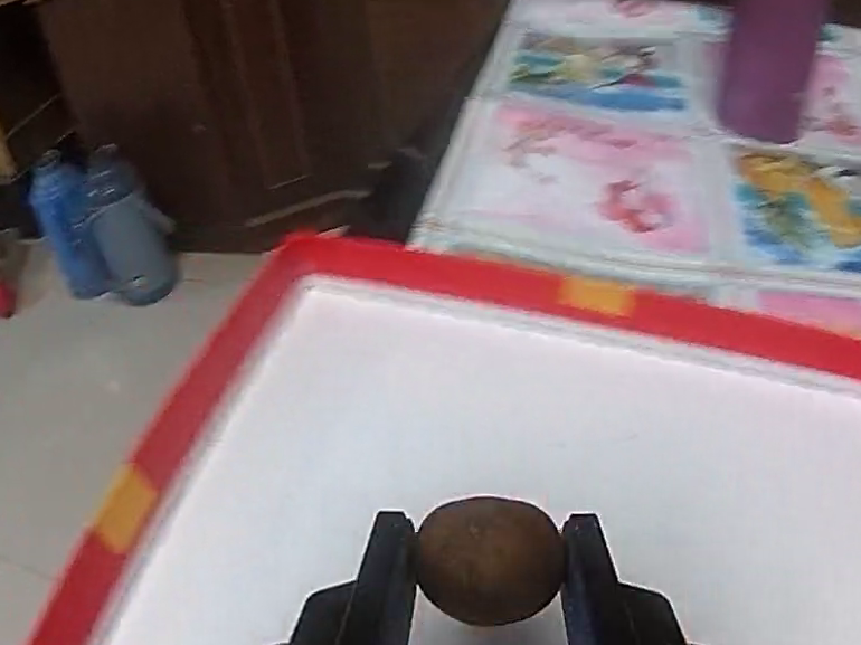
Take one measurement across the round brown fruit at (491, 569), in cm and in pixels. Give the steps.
True span ≈ 2.3 cm
Opposite edges: (491, 495), (491, 627)
Span in the image = 627 - 495 = 132 px
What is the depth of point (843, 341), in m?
0.243
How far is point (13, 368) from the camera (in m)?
1.357
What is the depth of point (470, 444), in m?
0.236
